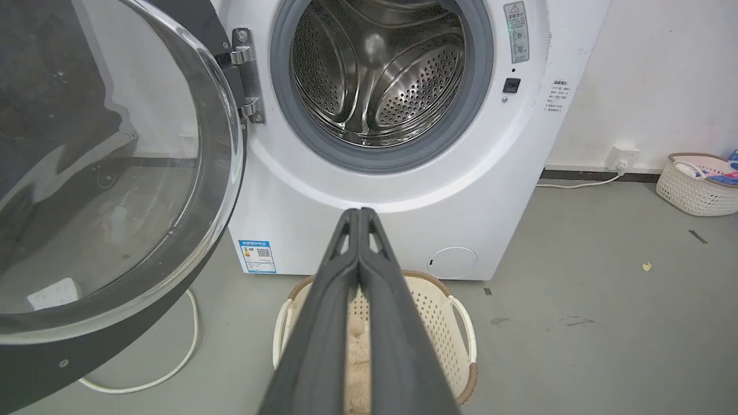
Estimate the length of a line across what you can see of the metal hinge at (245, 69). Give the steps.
Physical span ≈ 13.8 cm
Edges: (239, 28), (253, 122)
Apparent span = sqrt((253 - 239)^2 + (122 - 28)^2) = 95 px
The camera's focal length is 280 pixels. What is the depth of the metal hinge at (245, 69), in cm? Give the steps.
Distance = focal length * physical span / apparent span = 280 * 13.8 / 95 = 40.7 cm
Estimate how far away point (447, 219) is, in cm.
57.3
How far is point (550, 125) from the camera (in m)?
0.450
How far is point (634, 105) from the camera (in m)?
0.957
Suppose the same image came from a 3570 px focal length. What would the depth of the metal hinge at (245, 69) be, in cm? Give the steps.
Distance = focal length * physical span / apparent span = 3570 * 13.8 / 95 = 518.6 cm
